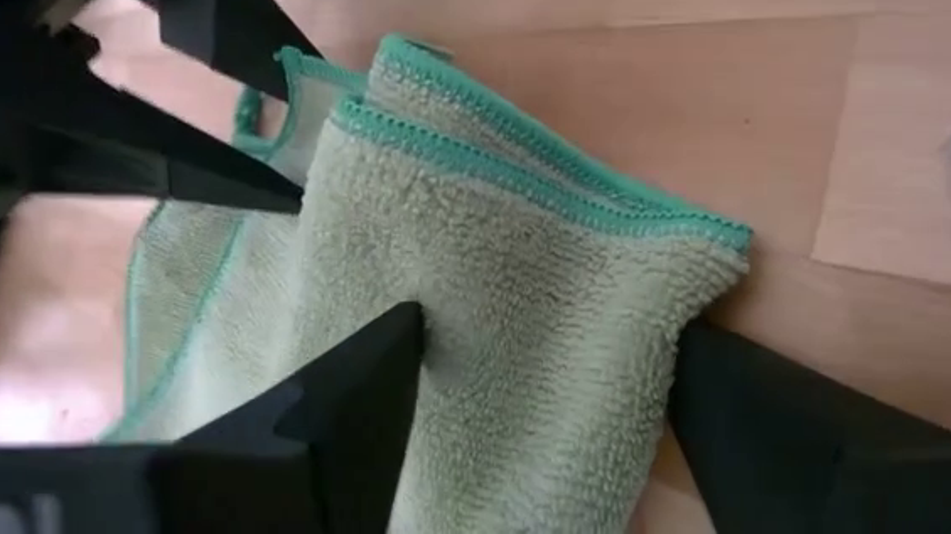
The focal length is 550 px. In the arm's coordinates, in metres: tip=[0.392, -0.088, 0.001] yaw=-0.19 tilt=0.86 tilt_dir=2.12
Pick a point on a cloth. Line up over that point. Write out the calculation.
Cloth: at (558, 263)
Spot straight below the gripper: (550, 321)
Offset right in the image ≈ 0.004 m
Offset up in the image ≈ 0.011 m
Image right, in the arm's axes = (cos(yaw), sin(yaw)) = (cos(-0.19), sin(-0.19)) = (0.982, -0.189)
Image up, in the arm's axes = (-sin(yaw), cos(yaw)) = (0.189, 0.982)
Move = offset right · image right + offset up · image up = 0.004 · (0.982, -0.189) + 0.011 · (0.189, 0.982) = (0.006, 0.010) m
Target = tip + move = (0.392, -0.088) + (0.006, 0.010) = (0.398, -0.078) m
Length of the move = √(0.006² + 0.010²) = 0.012 m
Already lined up (within 0.02 m)? 0.012 < 0.02, so yes
